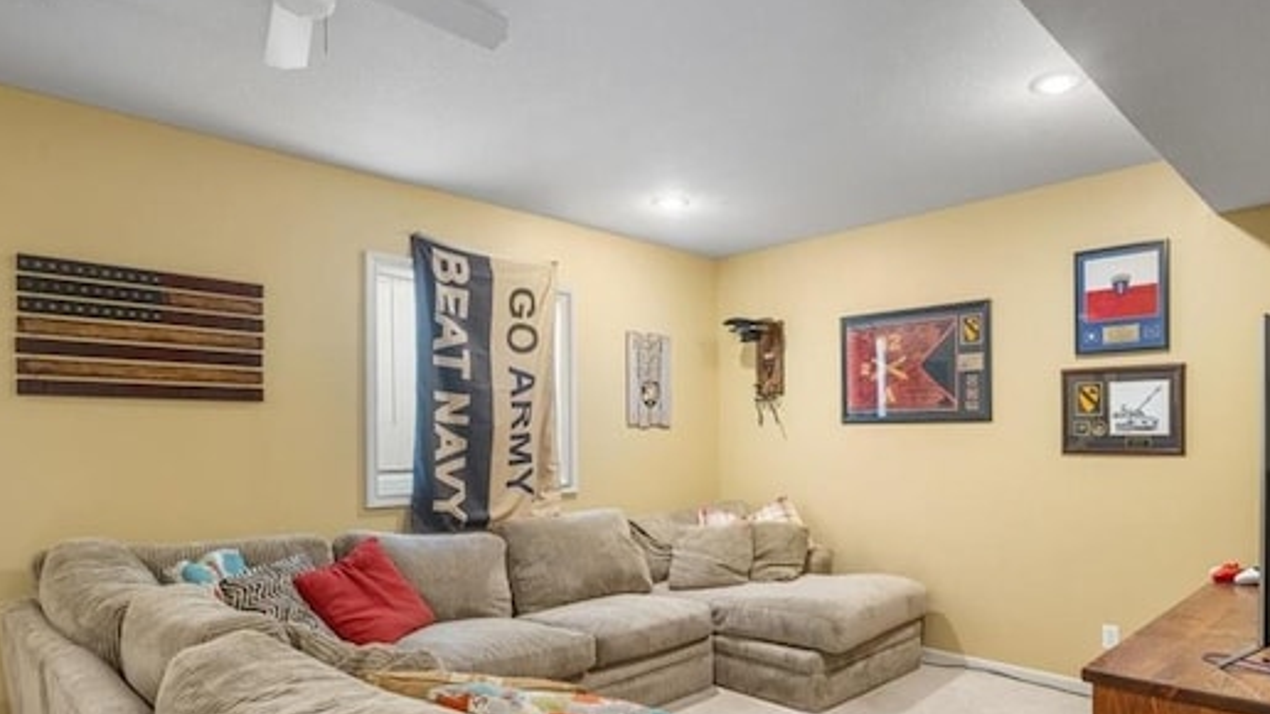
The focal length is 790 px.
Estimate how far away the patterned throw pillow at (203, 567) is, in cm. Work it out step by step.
Endpoints: (172, 580), (246, 558)
True size: about 28.1 cm
Size in the image = sqrt((246 - 172)^2 + (580 - 558)^2) = 77 px
Distance = focal length * true size / size in the image = 790 * 28.1 / 77 = 288.3 cm
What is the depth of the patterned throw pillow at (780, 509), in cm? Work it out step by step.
Endpoints: (749, 517), (804, 521)
True size: about 33.2 cm
Size in the image = sqrt((804 - 749)^2 + (521 - 517)^2) = 55 px
Distance = focal length * true size / size in the image = 790 * 33.2 / 55 = 476.9 cm
